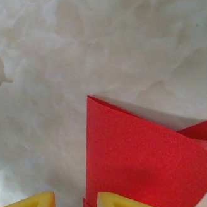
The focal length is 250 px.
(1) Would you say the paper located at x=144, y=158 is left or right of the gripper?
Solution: right
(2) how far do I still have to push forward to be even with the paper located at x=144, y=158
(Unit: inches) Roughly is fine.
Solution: 2
